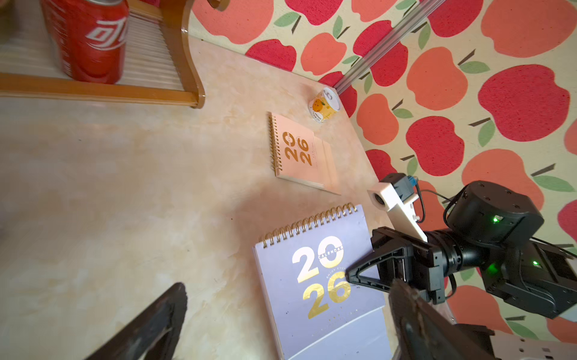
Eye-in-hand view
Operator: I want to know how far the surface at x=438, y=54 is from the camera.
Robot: 0.629 meters
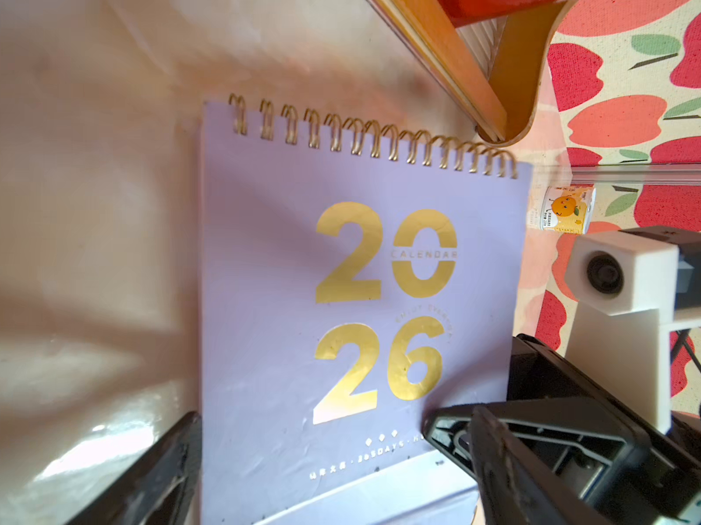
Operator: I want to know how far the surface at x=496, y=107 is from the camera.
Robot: 0.225 meters
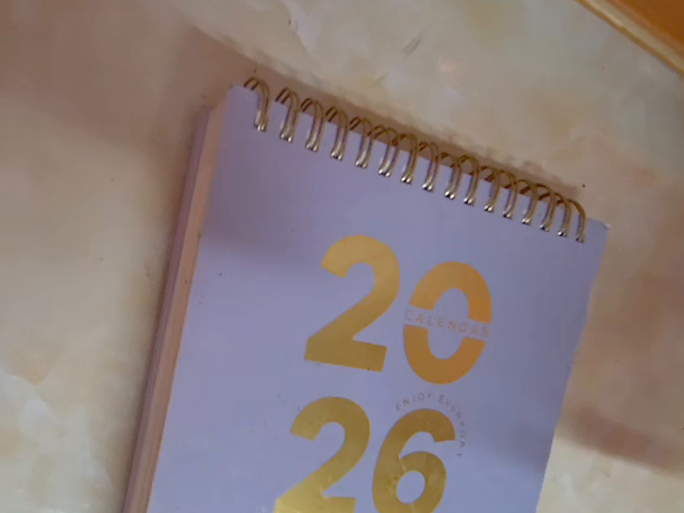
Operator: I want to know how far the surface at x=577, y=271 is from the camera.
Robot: 0.217 meters
